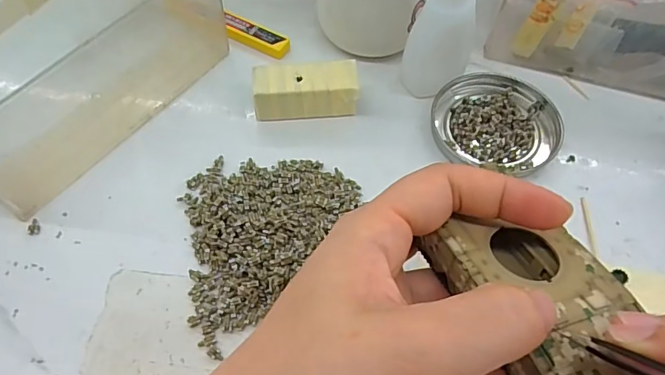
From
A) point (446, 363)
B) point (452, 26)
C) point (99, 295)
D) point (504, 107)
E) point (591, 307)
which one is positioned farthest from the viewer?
point (504, 107)

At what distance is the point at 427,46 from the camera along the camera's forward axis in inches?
11.45

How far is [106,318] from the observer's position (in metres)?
0.24

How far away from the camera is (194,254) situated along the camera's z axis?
0.26m

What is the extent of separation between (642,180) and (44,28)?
38.9 centimetres

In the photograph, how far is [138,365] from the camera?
225 mm

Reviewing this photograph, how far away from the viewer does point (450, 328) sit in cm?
11.6

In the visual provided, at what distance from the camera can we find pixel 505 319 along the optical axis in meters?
0.12

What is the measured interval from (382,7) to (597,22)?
132 millimetres

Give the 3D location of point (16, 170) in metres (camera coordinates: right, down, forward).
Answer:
(-0.188, -0.010, 0.275)

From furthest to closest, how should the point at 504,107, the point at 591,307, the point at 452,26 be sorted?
the point at 504,107, the point at 452,26, the point at 591,307

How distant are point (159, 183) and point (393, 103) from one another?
15.7 centimetres

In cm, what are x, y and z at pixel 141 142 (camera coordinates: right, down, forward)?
(-12.0, -2.8, 29.4)

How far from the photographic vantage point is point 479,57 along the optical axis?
34.1 cm

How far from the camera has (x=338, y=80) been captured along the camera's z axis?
11.49 inches

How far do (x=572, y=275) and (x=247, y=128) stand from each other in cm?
20.9

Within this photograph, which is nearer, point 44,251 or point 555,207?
point 555,207

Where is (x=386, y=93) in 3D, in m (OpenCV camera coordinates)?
(0.035, -0.062, 0.316)

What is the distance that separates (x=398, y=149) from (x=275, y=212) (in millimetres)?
92

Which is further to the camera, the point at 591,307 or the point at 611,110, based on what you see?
the point at 611,110

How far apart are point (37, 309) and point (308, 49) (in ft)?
0.77

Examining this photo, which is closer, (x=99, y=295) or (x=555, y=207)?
(x=555, y=207)

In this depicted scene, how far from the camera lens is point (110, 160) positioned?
0.29 meters
